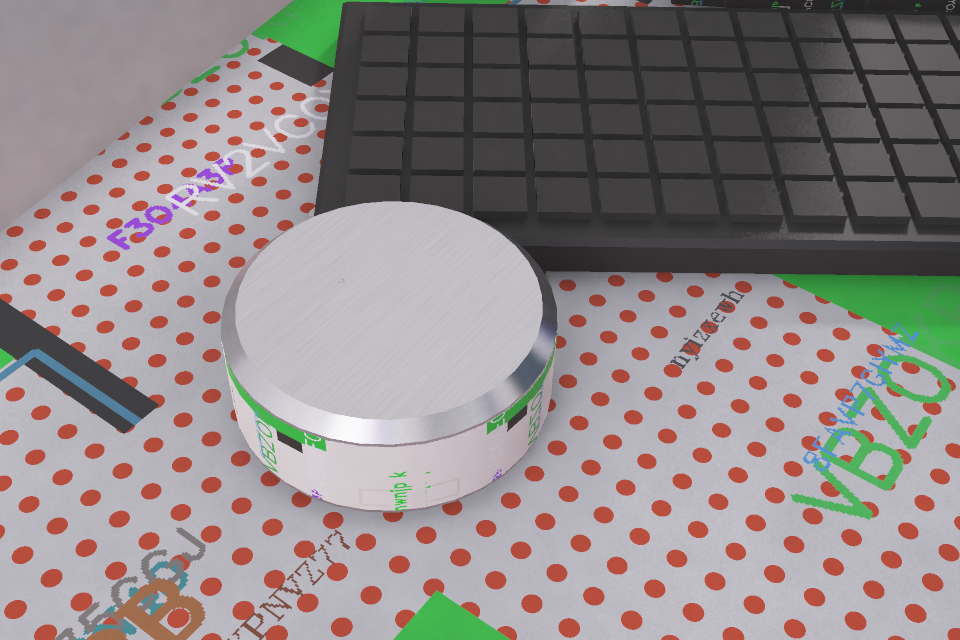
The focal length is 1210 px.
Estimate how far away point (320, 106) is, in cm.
41.8
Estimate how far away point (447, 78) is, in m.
0.402
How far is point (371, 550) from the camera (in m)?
0.293
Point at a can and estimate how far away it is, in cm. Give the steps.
Position in the image: (390, 355)
Endpoints: (224, 357), (554, 357)
Size in pixels = 554 - 224 = 330 px
True size ~ 8.0 cm
Distance from the camera = focal length * true size / size in pixels = 1210 * 8.0 / 330 = 29.3 cm
